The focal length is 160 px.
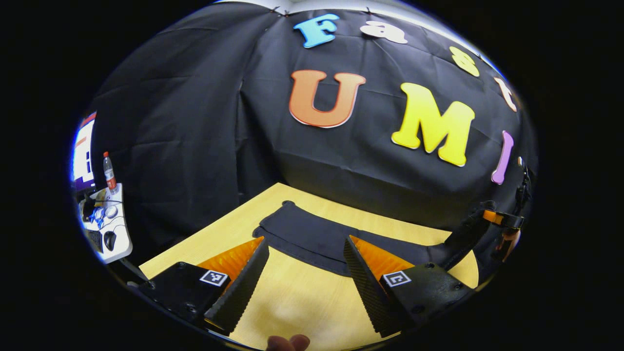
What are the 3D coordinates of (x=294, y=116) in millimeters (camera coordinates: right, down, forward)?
(-73, -303, 616)

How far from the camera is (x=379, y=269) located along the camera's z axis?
0.270 feet

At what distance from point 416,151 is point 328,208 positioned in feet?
1.453

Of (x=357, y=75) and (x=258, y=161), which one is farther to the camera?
(x=258, y=161)

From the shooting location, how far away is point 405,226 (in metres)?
0.578

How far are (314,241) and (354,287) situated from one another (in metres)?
0.201

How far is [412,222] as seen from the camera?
1.964ft

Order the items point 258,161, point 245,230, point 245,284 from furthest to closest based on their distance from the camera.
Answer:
point 258,161, point 245,230, point 245,284

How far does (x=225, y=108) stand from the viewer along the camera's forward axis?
1.996 feet

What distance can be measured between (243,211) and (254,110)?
1.685 feet

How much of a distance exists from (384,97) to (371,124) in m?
0.138

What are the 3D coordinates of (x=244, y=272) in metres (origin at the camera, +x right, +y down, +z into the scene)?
(-0.044, 0.071, 0.079)

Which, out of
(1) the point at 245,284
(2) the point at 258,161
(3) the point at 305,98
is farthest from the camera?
(2) the point at 258,161

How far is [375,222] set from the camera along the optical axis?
0.595m

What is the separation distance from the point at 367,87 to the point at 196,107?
739mm

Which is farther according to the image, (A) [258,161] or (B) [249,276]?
(A) [258,161]

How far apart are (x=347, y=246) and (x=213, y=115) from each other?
78.3cm

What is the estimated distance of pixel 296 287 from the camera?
0.272 meters

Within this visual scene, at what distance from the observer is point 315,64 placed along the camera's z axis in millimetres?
515

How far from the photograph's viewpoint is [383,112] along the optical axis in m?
0.482

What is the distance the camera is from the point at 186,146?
53.3cm

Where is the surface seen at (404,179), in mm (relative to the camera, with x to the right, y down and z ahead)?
(360, 2, 523)
